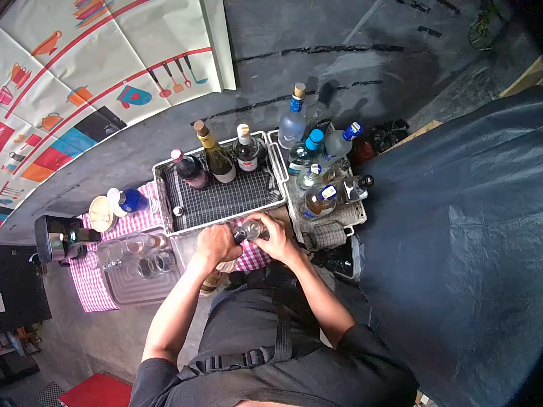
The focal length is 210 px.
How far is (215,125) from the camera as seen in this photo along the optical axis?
58.7 centimetres

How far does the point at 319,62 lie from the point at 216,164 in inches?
16.51

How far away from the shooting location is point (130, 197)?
0.554 m

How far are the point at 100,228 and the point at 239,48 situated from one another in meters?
0.878

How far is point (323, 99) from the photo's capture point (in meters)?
0.517

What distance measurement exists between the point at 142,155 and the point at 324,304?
0.679 meters

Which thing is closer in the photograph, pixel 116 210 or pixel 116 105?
pixel 116 105

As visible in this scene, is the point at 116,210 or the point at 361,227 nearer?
the point at 116,210

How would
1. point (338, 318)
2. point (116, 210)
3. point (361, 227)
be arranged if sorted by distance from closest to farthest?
1. point (338, 318)
2. point (116, 210)
3. point (361, 227)

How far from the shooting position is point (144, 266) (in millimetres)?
685

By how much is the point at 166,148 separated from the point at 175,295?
45.4cm

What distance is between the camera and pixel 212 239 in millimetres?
433

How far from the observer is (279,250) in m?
0.461

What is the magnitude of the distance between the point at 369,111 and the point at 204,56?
74.8 centimetres

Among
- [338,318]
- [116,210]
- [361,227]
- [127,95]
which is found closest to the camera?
[127,95]

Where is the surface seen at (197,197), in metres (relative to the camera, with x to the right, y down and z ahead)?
(-0.261, -0.020, 0.708)

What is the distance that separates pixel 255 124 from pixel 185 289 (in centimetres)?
52.5

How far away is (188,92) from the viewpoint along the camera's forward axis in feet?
1.292

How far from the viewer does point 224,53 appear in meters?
0.309

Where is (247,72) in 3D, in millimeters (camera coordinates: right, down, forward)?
(-50, -297, 404)

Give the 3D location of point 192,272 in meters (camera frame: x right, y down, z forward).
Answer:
(-0.159, 0.141, 0.390)

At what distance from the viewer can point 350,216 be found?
0.729 m
